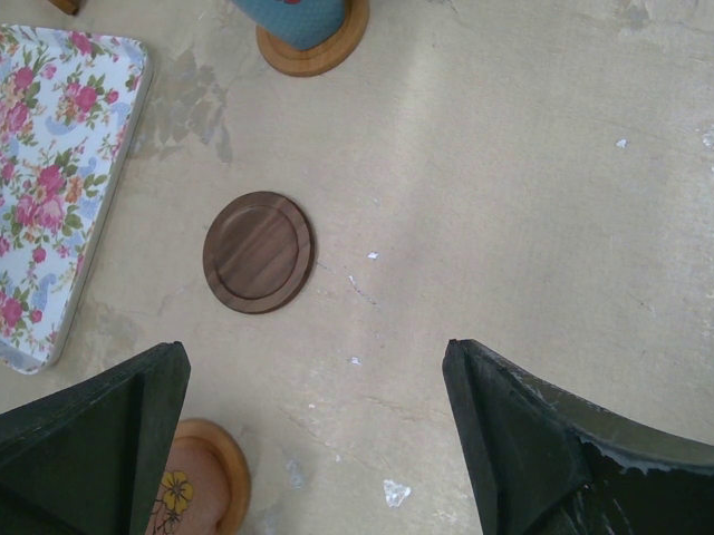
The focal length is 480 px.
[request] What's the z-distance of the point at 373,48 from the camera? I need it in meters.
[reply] 0.349
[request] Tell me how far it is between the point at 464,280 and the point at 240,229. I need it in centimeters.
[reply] 16.6
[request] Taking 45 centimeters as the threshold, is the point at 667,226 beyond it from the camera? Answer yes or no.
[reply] No
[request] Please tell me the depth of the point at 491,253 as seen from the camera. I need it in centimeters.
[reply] 30.3
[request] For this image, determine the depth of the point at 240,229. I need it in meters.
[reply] 0.353
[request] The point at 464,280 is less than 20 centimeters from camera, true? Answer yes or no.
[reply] No
